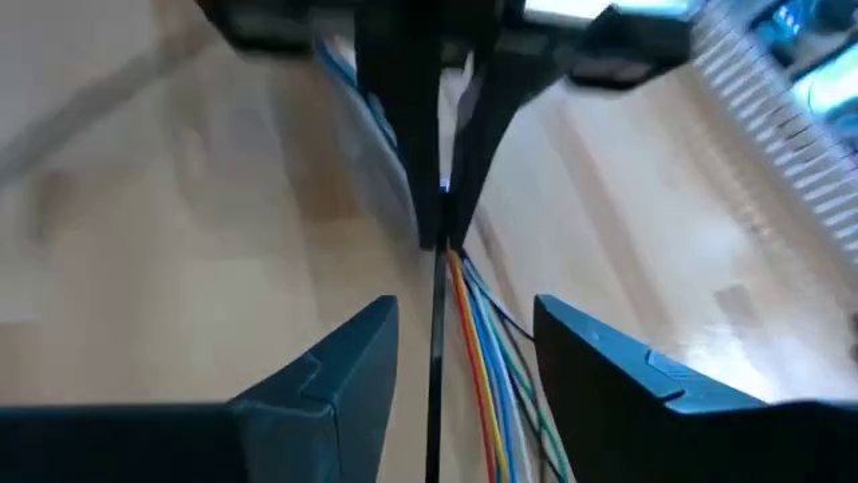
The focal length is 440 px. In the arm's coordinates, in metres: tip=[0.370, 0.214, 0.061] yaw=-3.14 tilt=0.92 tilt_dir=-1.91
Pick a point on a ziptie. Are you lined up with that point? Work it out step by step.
Ziptie: pixel (436, 383)
Going straight down, the gripper lands at: (379, 373)
Offset right in the image ≈ 0.024 m
Offset up in the image ≈ -0.001 m
Image right, in the arm's axes = (cos(yaw), sin(yaw)) = (cos(-3.14), sin(-3.14)) = (-1.000, -0.002)
Image up, in the arm's axes = (-sin(yaw), cos(yaw)) = (0.002, -1.000)
Move = offset right × image right + offset up × image up = 0.024 × (-1.000, -0.002) + (-0.001) × (0.002, -1.000) = (-0.024, 0.001) m
Target = tip + move = (0.370, 0.214) + (-0.024, 0.001) = (0.346, 0.215) m
Distance to move = √((-0.024)² + 0.001²) = 0.024 m
Lined up (within 0.02 m)? 0.024 ≥ 0.02, so no
